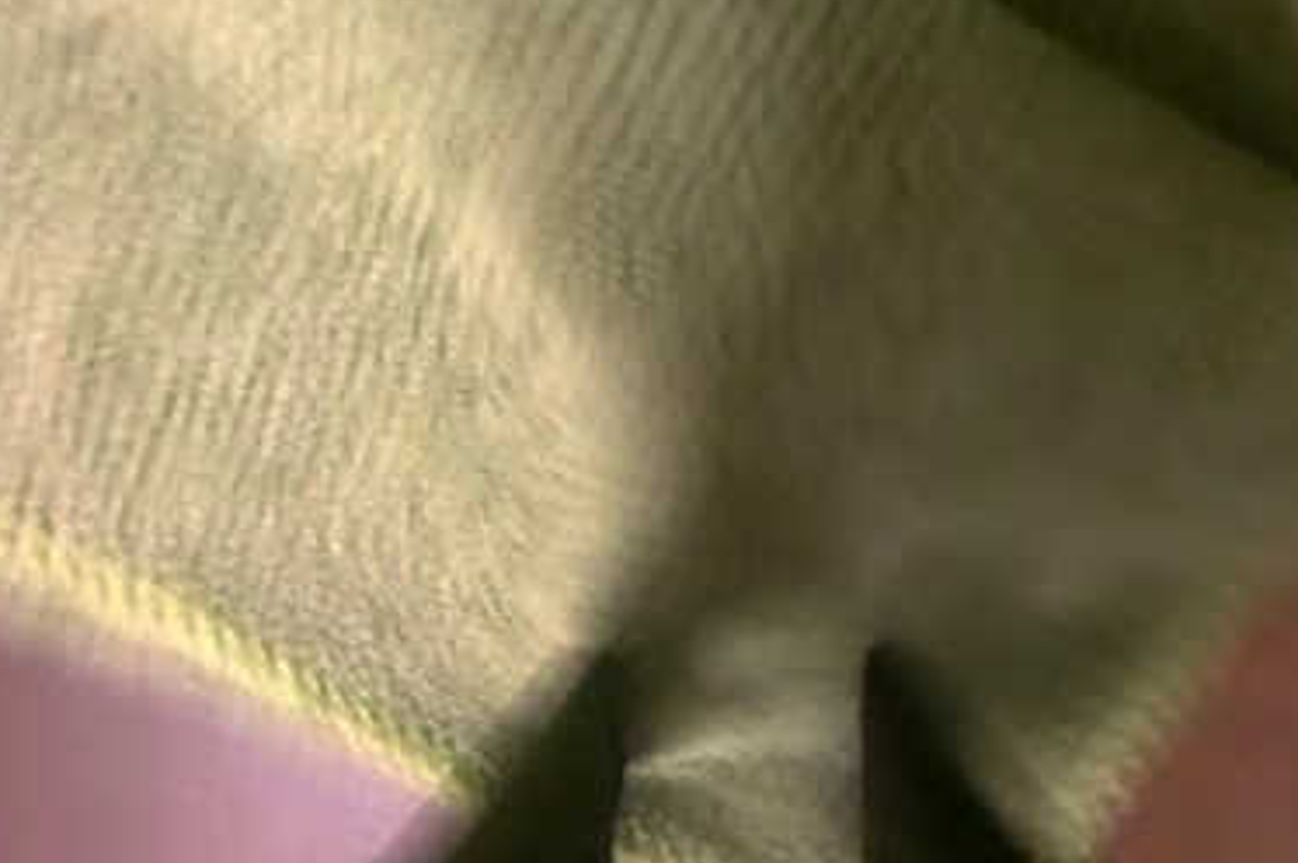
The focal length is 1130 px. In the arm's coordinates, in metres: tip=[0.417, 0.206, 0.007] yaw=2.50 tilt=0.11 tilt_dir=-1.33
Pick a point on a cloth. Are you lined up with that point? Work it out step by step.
Cloth: at (492, 217)
Spot straight below the gripper: (732, 654)
Gap right in the image ≈ -0.021 m
Gap up in the image ≈ 0.040 m
Image right, in the arm's axes = (cos(yaw), sin(yaw)) = (cos(2.50), sin(2.50)) = (-0.801, 0.598)
Image up, in the arm's axes = (-sin(yaw), cos(yaw)) = (-0.598, -0.801)
Move = gap right * image right + gap up * image up = -0.021 * (-0.801, 0.598) + 0.040 * (-0.598, -0.801) = (-0.007, -0.045) m
Goal = tip + move = (0.417, 0.206) + (-0.007, -0.045) = (0.410, 0.161) m
Distance to move = sqrt((-0.007)^2 + (-0.045)^2) = 0.046 m
Lined up (within 0.02 m)? 0.046 >= 0.02, so no
